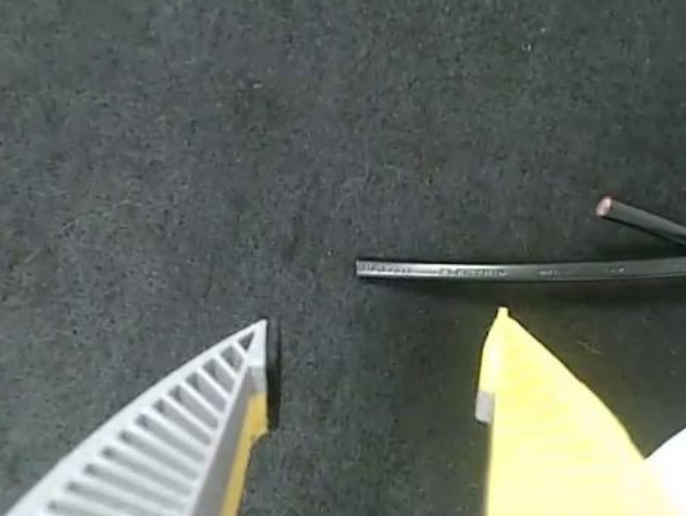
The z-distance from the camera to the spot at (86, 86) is 18 centimeters.
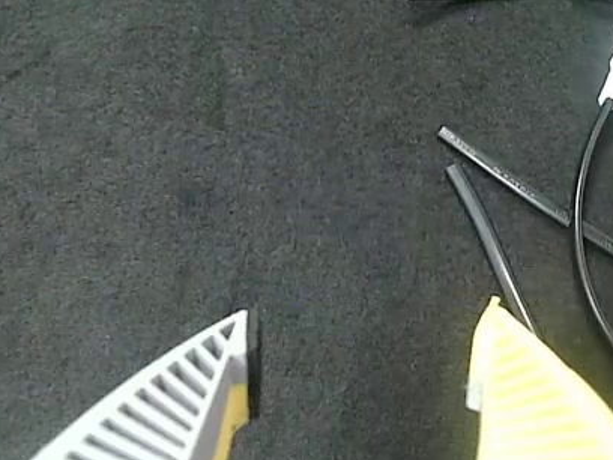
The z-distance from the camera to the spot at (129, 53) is 24 centimeters.
